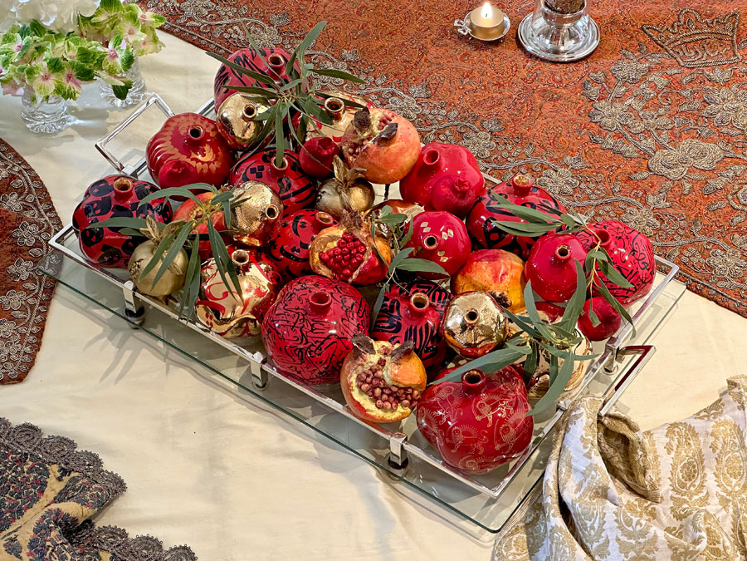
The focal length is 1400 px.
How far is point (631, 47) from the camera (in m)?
1.775
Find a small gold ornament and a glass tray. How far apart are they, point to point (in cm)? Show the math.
Small gold ornament: at (148, 254), depth ≈ 133.9 cm
Glass tray: at (334, 410), depth ≈ 136.4 cm
Offset across the image ≈ 23.2 cm
Depth offset = 136.4 - 133.9 = 2.5 cm
Distance = √(offset across the image² + depth offset²) = √(23.2² + 2.5²) = 23.3 cm
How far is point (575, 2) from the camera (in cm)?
171.3
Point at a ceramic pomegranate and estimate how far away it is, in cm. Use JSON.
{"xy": [477, 420], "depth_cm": 124.1}
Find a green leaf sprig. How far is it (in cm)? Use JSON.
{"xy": [187, 239], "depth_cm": 132.4}
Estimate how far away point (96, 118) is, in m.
1.641
